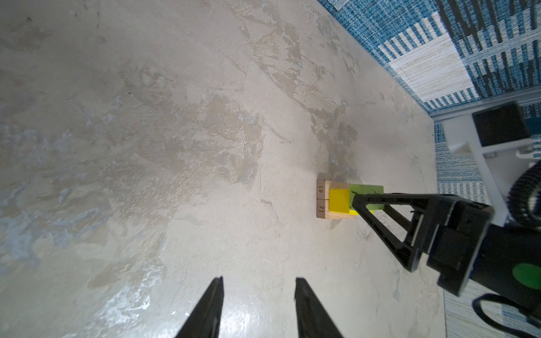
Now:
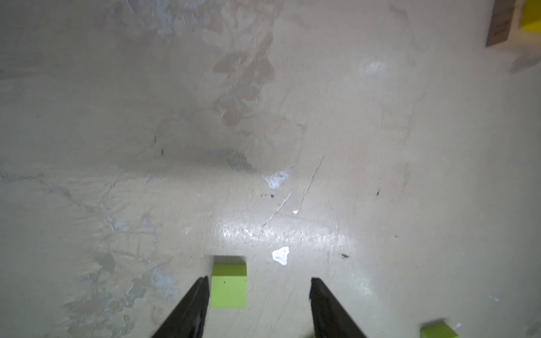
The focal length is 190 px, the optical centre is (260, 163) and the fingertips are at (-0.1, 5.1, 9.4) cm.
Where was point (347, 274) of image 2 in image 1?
out of view
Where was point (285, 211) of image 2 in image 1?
out of view
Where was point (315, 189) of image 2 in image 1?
out of view
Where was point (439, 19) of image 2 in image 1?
[290, 204]
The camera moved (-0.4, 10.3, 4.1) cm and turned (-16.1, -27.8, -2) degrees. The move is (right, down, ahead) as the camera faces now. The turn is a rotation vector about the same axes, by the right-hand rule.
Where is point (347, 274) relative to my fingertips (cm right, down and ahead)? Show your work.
In image 1: out of view, so can't triangulate
Depth ≈ 19.0 cm
Right of the camera ≈ 8.8 cm
Down from the camera ≈ 10.4 cm
Offset = (right, down, depth) − fingertips = (8.8, 10.4, 19.0) − (-0.1, 5.1, 9.4) = (8.9, 5.3, 9.6) cm
Would the fingertips close on that exact spot? no
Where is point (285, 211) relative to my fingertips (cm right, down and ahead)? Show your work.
In image 1: out of view, so can't triangulate
Depth ≈ 17.4 cm
Right of the camera ≈ 2.3 cm
Down from the camera ≈ 4.1 cm
Offset = (right, down, depth) − fingertips = (2.3, 4.1, 17.4) − (-0.1, 5.1, 9.4) = (2.4, -1.0, 8.0) cm
Would the fingertips close on that exact spot? no
